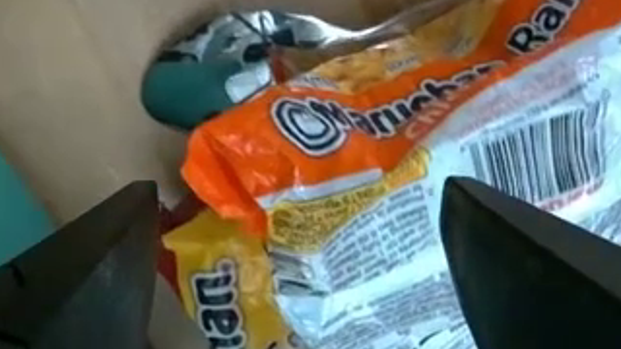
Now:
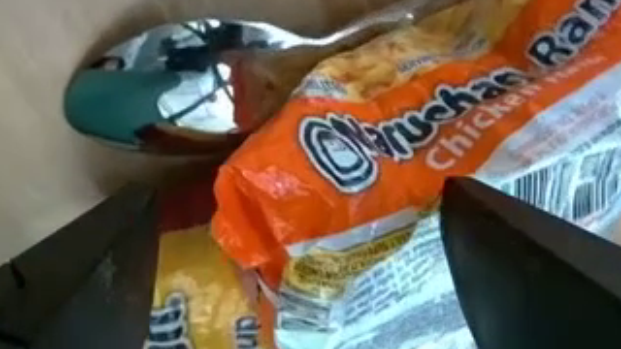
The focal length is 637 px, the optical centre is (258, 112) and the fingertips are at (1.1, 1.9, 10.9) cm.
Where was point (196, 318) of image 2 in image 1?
[246, 287]
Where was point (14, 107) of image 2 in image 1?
[102, 93]
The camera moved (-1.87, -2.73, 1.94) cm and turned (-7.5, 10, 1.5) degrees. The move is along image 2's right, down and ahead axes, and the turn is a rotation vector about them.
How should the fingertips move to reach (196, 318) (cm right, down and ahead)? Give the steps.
In image 1: (246, 287)
Lens distortion: small
With the camera's turn undone = (246, 287) rotated by (7.5, -10, -1.5) degrees = (138, 204)
Disparity in y = 204 - 318 = -114 px
Pixels from centre = 204 - 112 = 92 px
Depth = (focal length * move down - pixels from centre * move ahead) / disparity = (637 * (-2.73) - 92 * 1.94) / (-114) = (-1739.01 - 178.48) / (-114) = -1917.49 / (-114) = 16.8 cm
Right of the camera = (x - centre x) * depth / focal length = (196 - 258) * 16.8 / 637 = -1.6 cm
Down from the camera = (y - centre y) * depth / focal length = (318 - 112) * 16.8 / 637 = 5.4 cm
From the fingertips = (right, down, depth) - fingertips = (-1.6, 5.4, 16.8) - (1.1, 1.9, 10.9) = (-2.7, 3.5, 5.9) cm
Between the fingers? no
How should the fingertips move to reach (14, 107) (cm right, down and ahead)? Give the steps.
In image 1: (102, 93)
Lens distortion: small
With the camera's turn undone = (102, 93) rotated by (7.5, -10, -1.5) degrees = (-27, 11)
Disparity in y = 11 - 107 = -96 px
Pixels from centre = 11 - 112 = -101 px
Depth = (focal length * move down - pixels from centre * move ahead) / disparity = (637 * (-2.73) - (-101) * 1.94) / (-96) = (-1739.01 - (-195.94)) / (-96) = -1543.07 / (-96) = 16.1 cm
Right of the camera = (x - centre x) * depth / focal length = (14 - 258) * 16.1 / 637 = -6.2 cm
Down from the camera = (y - centre y) * depth / focal length = (107 - 112) * 16.1 / 637 = -0.1 cm
From the fingertips = (right, down, depth) - fingertips = (-6.2, -0.1, 16.1) - (1.1, 1.9, 10.9) = (-7.3, -2.0, 5.2) cm
Between the fingers? no
